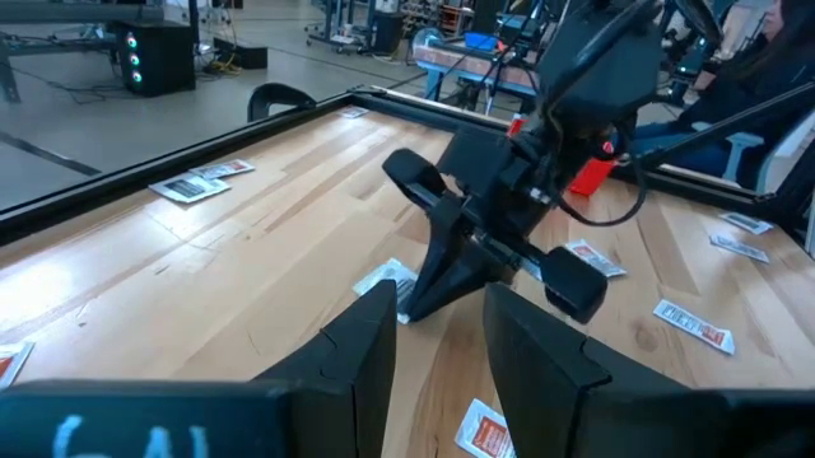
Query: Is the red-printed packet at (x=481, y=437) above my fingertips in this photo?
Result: no
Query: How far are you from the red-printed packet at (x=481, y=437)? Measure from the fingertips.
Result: roughly 6.5 in
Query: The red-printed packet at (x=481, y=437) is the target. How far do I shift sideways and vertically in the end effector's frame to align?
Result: right by 1.2 in / down by 5.4 in
